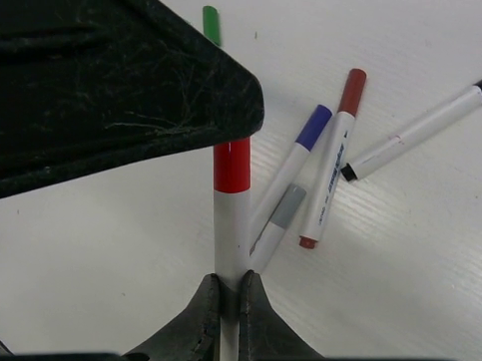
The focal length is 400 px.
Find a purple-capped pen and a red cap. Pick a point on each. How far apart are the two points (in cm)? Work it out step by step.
Purple-capped pen: at (313, 127), depth ≈ 26.3 cm
Red cap: at (349, 104), depth ≈ 25.6 cm
Difference across the image ≈ 2.6 cm
Depth difference = 26.3 − 25.6 = 0.7 cm
Total distance = √(difference across the image² + depth difference²) = √(2.6² + 0.7²) = 2.7 cm
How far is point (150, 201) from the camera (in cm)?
30.9
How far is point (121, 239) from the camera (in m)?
0.32
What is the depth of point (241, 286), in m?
0.13
